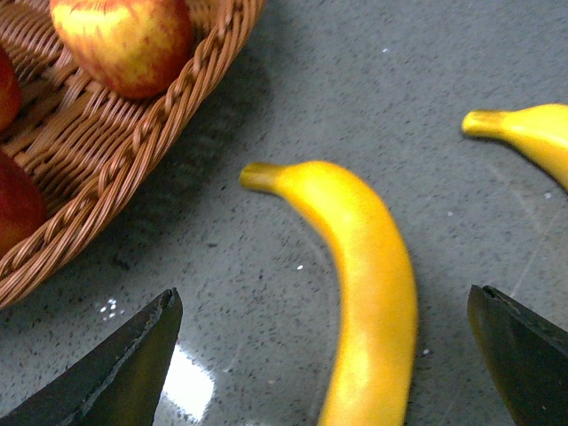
closest to fingertips? the yellow-red apple located at (11, 93) / the banana located at (369, 385)
Answer:
The banana
On which side, left or right, of the fingers is the apple basket located at (87, 144)?
Answer:
Left
If the gripper moves 6 cm in the direction it points, is it still short of the apple basket located at (87, 144), or not?
Answer:
Yes
